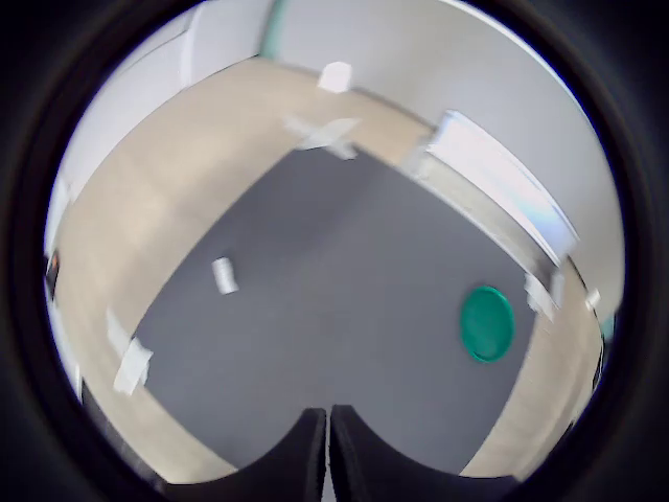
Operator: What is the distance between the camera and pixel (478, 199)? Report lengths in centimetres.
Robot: Pixel (478, 199) sits about 37.2 cm away.
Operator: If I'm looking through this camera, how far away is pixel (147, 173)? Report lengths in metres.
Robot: Roughly 0.292 m.
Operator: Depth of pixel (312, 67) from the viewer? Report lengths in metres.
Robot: Somewhere near 0.404 m.
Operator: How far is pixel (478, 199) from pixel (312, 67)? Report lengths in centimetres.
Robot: Around 35.6 cm.
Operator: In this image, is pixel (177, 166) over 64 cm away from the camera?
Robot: No
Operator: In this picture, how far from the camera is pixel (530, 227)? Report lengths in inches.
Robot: Somewhere near 14.5 in.
